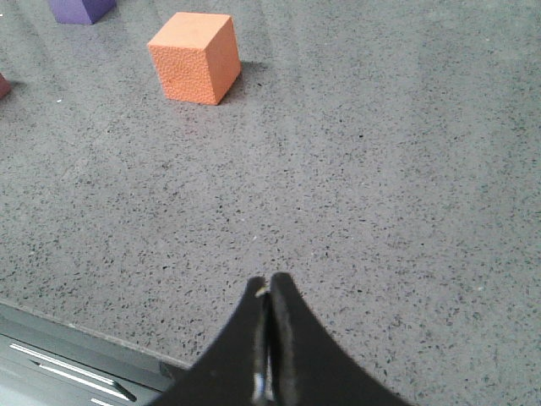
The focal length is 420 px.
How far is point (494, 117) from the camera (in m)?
0.349
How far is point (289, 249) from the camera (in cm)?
28.6
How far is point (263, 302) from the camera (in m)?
0.096
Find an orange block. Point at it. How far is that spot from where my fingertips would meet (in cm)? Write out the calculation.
Where the fingertips would meet: at (278, 307), depth ~ 11.7 cm
Orange block: at (194, 52), depth ~ 36.8 cm
Forward = object depth - fingertip depth = 36.8 - 11.7 = 25.1 cm
Right of the fingertips ~ -6.7 cm
Down from the fingertips ~ -15.5 cm
Total distance = sqrt(forward**2 + right**2 + down**2) = sqrt(25.1**2 + (-6.7)**2 + (-15.5)**2) = 30.3 cm
